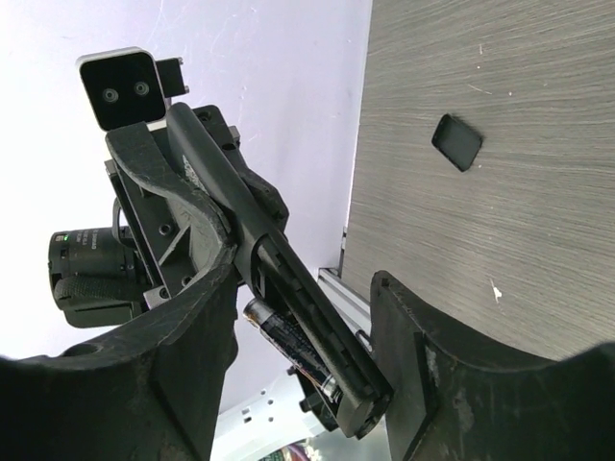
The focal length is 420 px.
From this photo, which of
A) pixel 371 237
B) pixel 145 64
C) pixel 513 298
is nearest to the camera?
pixel 145 64

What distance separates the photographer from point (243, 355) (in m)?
0.753

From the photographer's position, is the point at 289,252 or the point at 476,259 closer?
the point at 289,252

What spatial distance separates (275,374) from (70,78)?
1.934ft

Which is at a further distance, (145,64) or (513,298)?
(513,298)

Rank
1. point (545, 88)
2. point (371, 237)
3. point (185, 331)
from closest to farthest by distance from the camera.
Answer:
point (185, 331) < point (545, 88) < point (371, 237)

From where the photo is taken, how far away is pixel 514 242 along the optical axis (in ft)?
1.243

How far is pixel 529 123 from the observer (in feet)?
1.194

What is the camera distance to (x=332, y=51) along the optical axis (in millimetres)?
679

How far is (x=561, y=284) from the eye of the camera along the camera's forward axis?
336 mm

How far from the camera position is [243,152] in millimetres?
671

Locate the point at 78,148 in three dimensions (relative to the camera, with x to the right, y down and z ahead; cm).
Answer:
(-32.5, -11.7, 58.9)

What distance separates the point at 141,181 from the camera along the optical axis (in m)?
0.192

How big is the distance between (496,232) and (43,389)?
412 millimetres

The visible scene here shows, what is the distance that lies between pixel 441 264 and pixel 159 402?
0.433 meters

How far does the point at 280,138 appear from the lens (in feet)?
2.243

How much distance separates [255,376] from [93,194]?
0.421 m

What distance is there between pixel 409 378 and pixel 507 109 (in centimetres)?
36.7

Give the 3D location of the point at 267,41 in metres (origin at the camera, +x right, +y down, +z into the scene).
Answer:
(-0.062, -0.293, 0.644)

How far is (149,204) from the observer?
21.5 cm

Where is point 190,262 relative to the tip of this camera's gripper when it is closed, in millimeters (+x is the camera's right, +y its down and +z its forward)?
(-56, -1, 58)

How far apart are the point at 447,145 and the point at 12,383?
0.472m

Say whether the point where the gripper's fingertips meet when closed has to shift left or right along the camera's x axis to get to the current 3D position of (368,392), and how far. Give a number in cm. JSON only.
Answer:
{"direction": "right", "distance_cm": 1.8}

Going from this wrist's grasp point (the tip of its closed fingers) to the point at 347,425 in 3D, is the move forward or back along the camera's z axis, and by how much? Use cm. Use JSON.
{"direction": "back", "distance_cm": 3.1}

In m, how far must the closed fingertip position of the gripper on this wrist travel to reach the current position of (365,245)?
0.490

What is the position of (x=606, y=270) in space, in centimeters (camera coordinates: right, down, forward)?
(22.1, 2.9, 30.2)
